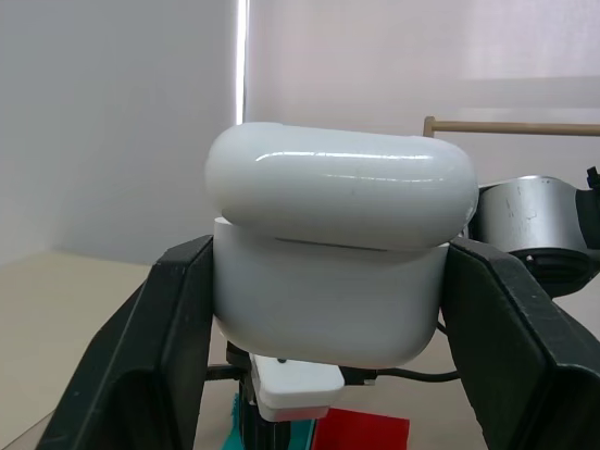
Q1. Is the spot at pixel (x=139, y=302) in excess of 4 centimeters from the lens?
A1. Yes

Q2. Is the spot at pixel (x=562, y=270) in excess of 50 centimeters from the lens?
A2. No

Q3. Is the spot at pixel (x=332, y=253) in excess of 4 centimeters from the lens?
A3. Yes

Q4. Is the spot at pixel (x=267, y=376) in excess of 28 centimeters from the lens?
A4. No

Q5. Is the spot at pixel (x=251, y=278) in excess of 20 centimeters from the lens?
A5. No

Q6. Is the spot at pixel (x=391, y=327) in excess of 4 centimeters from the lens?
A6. Yes

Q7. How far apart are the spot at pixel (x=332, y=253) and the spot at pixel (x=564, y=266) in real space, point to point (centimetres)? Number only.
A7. 22.8

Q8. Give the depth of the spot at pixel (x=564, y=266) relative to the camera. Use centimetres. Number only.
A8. 25.8

